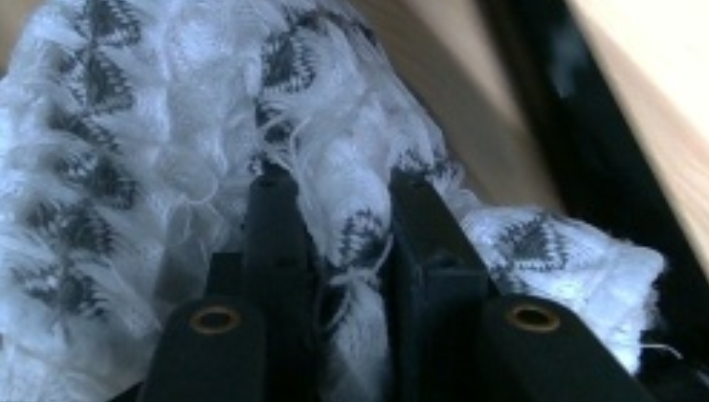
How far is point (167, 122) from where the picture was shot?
3.67 inches

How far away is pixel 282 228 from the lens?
8.2 cm

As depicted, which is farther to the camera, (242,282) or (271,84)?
(271,84)

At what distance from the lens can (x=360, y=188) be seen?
0.091m

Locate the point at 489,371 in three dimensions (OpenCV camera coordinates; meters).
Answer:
(0.014, 0.018, 0.070)

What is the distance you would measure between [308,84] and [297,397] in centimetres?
5.1

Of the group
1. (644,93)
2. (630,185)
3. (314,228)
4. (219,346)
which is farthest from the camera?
(644,93)

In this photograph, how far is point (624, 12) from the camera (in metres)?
0.259

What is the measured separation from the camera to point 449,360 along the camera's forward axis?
0.077m

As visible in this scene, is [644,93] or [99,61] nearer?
[99,61]

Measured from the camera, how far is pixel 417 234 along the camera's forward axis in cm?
8.2

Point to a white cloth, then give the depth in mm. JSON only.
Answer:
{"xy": [150, 119], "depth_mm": 92}

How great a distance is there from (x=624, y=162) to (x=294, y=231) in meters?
0.144

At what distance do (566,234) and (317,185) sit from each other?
0.042 m

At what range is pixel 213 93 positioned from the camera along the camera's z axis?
9.8 cm

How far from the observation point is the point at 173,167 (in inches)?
3.60

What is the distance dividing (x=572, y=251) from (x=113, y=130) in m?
0.073

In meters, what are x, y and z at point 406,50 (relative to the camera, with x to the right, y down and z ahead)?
(0.015, -0.045, 0.186)
